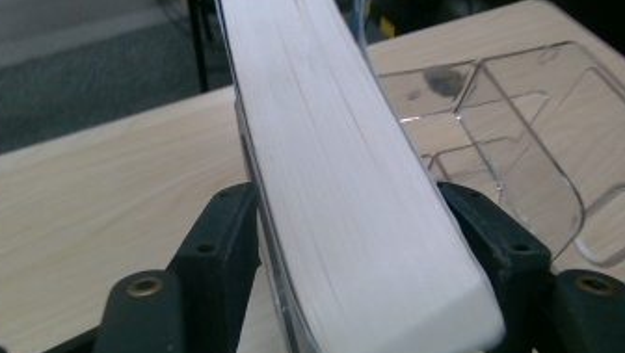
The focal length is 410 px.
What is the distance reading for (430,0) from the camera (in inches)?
55.92

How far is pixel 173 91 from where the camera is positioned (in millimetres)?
1282

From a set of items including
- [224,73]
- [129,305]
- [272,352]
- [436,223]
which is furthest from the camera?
[224,73]

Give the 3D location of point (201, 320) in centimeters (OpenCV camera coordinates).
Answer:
(-2.0, 2.6, 7.2)

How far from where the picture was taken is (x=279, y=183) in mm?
88

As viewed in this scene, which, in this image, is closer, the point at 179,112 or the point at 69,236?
the point at 69,236

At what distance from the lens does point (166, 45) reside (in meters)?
1.400

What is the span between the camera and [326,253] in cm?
7.9

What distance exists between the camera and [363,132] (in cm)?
9.5

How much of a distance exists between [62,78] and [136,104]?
10.50 inches

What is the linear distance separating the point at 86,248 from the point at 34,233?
0.146 feet

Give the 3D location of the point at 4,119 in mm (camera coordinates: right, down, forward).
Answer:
(-892, -164, 1153)

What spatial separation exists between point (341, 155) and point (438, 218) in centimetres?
2.5

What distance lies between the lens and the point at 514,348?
0.076 metres

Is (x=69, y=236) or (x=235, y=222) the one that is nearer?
(x=235, y=222)

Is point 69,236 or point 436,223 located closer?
point 436,223

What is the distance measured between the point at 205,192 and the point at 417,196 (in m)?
0.291

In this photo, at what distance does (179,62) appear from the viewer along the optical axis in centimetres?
136.0

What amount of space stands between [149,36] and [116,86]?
0.259m

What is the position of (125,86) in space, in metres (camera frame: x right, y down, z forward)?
(-0.591, -0.285, 1.272)

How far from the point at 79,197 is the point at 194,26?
31.44 inches

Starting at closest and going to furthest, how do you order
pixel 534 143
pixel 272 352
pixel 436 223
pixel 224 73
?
pixel 436 223, pixel 534 143, pixel 272 352, pixel 224 73

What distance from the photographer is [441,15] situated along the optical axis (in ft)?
4.789
